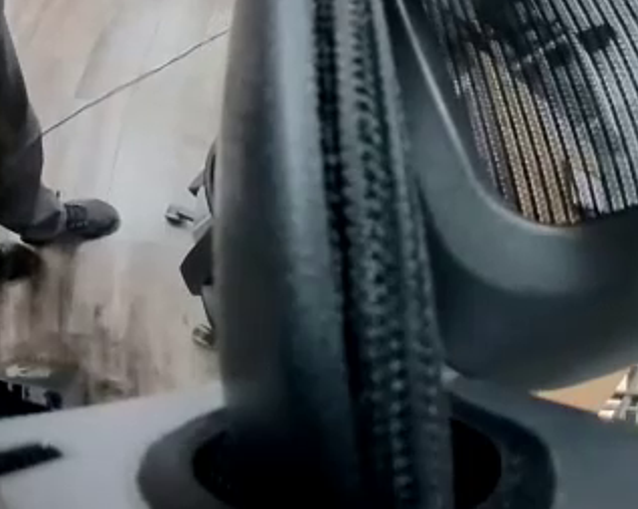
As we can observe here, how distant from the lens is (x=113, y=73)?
0.884 meters

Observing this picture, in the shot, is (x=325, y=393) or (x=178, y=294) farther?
(x=178, y=294)

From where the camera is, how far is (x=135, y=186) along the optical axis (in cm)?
91.0

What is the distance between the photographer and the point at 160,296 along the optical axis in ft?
2.999

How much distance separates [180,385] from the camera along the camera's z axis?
0.901 meters

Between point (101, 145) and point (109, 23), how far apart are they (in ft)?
1.746

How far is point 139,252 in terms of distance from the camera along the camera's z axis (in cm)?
90.0

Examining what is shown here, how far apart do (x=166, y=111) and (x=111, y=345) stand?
0.786 m

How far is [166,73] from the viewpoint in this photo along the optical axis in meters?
0.975

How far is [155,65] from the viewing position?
0.958 metres

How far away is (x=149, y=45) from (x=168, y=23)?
14.3 centimetres

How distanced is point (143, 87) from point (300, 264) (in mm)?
1237

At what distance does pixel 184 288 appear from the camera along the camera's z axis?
951mm

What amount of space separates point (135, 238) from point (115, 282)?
148mm

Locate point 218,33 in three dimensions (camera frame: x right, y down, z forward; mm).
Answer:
(-458, -924, 1079)

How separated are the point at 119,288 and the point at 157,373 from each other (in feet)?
0.911

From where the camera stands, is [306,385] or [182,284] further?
[182,284]

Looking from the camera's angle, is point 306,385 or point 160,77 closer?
point 306,385

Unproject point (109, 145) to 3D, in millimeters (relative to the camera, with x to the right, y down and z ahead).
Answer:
(-700, -337, 876)

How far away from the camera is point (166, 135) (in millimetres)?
965

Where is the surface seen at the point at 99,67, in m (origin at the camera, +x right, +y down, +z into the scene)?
(-0.811, -0.636, 0.858)
